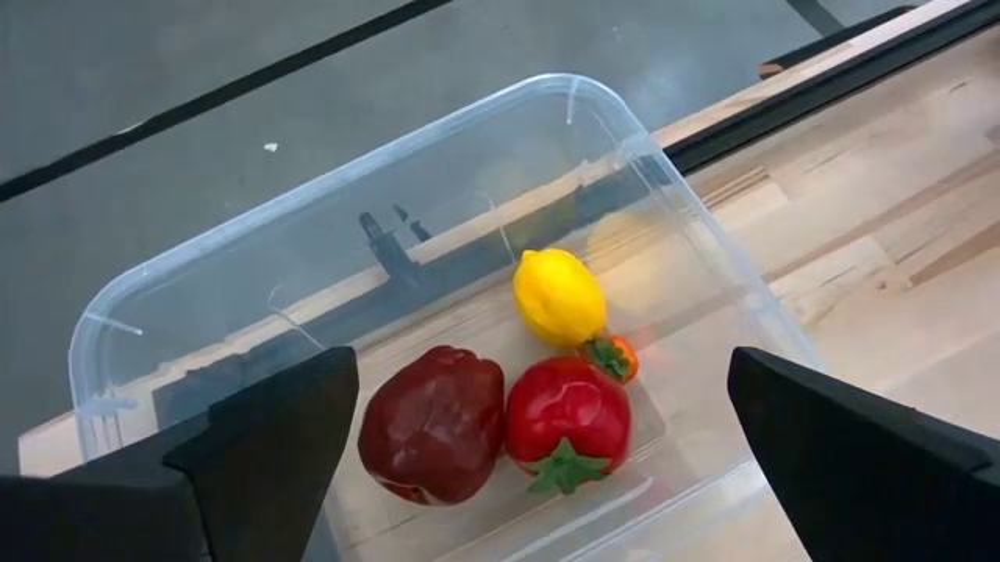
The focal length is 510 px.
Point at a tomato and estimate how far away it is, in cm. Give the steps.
Pixel: (567, 437)
Edges: (567, 358), (567, 492)
Apparent size = 492 − 358 = 134 px
Actual size ≈ 7.0 cm
Depth = focal length × actual size / apparent size = 510 × 7.0 / 134 = 26.6 cm
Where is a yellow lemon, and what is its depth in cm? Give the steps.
Pixel: (557, 289)
Edges: (535, 251), (581, 342)
Apparent size = √((581 − 535)² + (342 − 251)²) = 102 px
Actual size ≈ 6.1 cm
Depth = focal length × actual size / apparent size = 510 × 6.1 / 102 = 30.5 cm
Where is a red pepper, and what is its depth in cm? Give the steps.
Pixel: (432, 426)
Edges: (409, 500), (459, 349)
Apparent size = √((459 − 409)² + (500 − 349)²) = 159 px
Actual size ≈ 8.3 cm
Depth = focal length × actual size / apparent size = 510 × 8.3 / 159 = 26.6 cm
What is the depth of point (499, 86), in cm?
150.3
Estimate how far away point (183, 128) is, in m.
1.582
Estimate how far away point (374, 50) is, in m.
1.606
